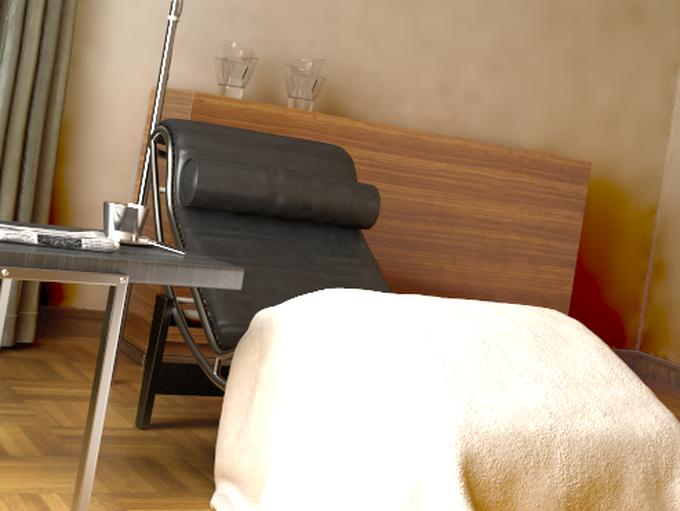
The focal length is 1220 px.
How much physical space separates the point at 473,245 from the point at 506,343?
2.15 meters

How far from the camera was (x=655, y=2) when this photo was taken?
17.5 ft

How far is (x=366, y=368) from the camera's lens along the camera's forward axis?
226 centimetres

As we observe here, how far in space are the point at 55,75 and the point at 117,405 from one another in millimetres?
1137

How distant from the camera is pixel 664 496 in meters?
2.26

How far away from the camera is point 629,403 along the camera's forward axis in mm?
2349

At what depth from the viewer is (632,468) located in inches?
88.2

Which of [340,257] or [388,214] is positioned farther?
[388,214]

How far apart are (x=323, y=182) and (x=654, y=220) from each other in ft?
8.52

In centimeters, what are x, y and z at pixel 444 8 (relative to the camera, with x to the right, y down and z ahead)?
(42, -99, 485)

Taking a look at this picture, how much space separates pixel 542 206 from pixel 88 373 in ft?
6.01

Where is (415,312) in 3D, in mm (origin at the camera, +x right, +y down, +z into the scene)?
(150, 111, 2413)

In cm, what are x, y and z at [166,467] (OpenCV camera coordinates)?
(-40, 48, 293)

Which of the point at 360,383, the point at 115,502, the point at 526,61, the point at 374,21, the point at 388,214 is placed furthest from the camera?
the point at 526,61

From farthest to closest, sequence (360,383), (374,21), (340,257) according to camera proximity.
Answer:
(374,21) > (340,257) > (360,383)

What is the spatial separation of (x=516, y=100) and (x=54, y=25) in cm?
204

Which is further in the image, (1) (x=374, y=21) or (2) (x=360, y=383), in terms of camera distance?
(1) (x=374, y=21)

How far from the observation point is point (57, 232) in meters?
2.45

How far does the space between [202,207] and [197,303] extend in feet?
1.04

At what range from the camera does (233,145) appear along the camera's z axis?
343 cm

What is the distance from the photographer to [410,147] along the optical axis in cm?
436

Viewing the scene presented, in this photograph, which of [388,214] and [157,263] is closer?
[157,263]

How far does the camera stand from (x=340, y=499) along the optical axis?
7.56ft
